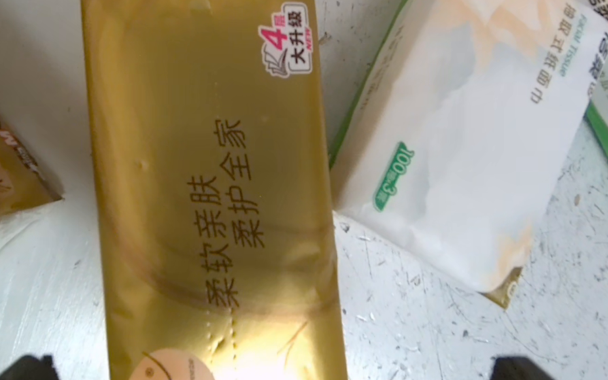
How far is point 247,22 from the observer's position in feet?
0.498

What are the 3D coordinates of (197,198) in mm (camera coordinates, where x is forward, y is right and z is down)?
(151, -36, 2)

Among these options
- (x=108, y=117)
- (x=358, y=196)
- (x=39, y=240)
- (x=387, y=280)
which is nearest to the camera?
(x=108, y=117)

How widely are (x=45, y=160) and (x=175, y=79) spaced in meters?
0.099

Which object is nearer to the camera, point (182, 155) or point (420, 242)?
point (182, 155)

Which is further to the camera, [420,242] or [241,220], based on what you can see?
[420,242]

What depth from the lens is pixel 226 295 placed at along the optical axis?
6.10 inches

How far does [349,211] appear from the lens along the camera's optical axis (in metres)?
0.188

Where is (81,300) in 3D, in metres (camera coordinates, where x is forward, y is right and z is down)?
(0.214, -0.104, 0.047)

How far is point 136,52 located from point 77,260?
11.1 cm

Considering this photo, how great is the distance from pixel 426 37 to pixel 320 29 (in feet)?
0.207

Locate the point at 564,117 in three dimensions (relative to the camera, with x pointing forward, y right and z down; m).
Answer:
(0.208, 0.115, -0.031)

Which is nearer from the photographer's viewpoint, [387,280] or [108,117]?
[108,117]

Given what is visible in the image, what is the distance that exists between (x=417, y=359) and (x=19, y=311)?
0.196 meters

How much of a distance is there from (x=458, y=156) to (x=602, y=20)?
0.096m

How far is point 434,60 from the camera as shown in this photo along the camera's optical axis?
189 mm

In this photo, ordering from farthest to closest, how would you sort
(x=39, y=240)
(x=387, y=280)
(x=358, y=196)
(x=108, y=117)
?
(x=387, y=280)
(x=39, y=240)
(x=358, y=196)
(x=108, y=117)

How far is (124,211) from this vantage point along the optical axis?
0.482 feet

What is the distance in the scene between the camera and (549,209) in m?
0.271

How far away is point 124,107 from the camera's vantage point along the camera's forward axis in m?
0.145

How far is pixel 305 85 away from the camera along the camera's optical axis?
6.29 inches

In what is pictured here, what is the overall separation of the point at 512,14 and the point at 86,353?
0.238m

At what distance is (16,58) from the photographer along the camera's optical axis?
0.649 ft
